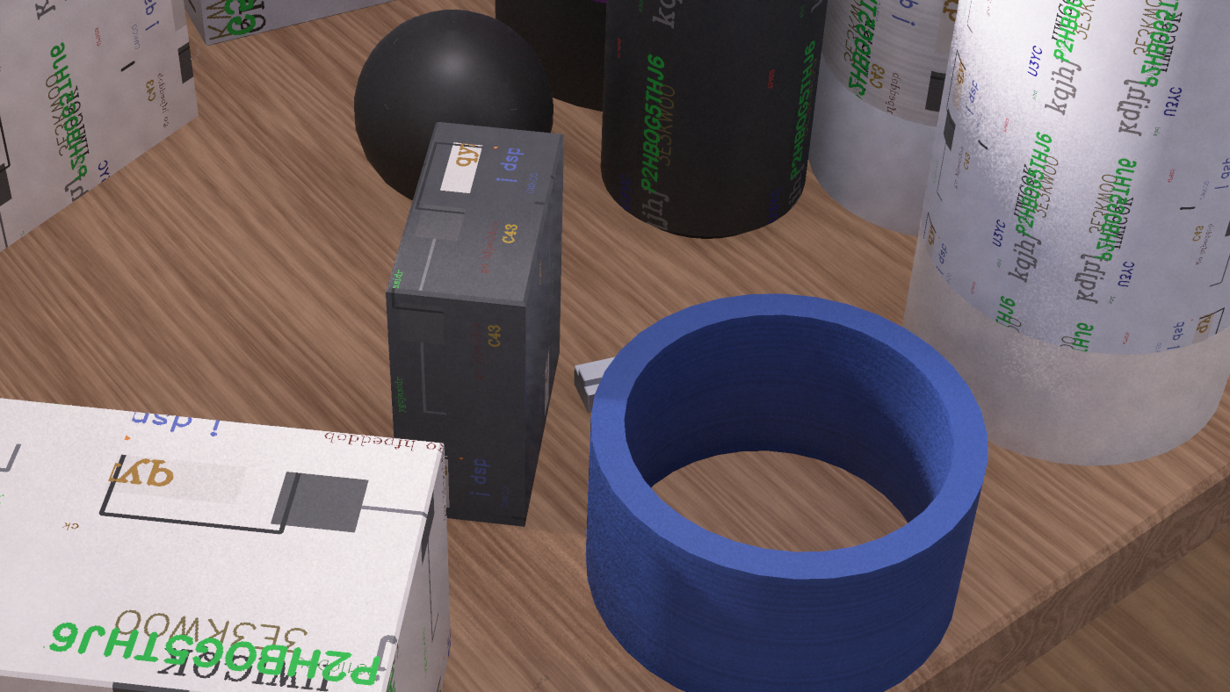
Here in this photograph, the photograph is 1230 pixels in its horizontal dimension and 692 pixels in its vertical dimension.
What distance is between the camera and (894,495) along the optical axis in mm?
525

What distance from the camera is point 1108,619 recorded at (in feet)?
4.398

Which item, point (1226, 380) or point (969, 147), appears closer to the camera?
point (969, 147)

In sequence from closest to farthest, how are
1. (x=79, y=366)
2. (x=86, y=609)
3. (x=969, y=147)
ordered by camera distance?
1. (x=86, y=609)
2. (x=969, y=147)
3. (x=79, y=366)

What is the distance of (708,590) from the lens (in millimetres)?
455

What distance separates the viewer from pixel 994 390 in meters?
0.533

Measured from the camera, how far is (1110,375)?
0.517 metres

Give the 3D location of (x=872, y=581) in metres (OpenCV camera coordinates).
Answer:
(0.056, 0.051, 0.451)

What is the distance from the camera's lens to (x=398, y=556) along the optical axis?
0.418 meters

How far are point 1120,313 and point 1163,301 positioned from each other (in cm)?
1.0

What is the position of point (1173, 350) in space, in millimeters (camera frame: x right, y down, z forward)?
(138, 1, 514)

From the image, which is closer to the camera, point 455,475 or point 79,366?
point 455,475

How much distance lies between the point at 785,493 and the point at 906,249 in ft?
0.343

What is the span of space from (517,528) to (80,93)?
7.24 inches

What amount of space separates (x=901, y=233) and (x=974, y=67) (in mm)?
120

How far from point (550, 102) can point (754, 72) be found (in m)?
0.065

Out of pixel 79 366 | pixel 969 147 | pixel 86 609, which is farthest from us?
pixel 79 366

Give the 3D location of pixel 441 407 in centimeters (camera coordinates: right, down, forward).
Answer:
(-4.1, 1.4, 49.1)

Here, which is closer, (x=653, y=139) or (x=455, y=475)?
(x=455, y=475)

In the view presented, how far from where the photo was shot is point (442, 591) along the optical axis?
46.4cm

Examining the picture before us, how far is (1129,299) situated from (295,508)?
20.7cm

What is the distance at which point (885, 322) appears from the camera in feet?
1.660

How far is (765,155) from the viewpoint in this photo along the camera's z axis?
57.7 cm
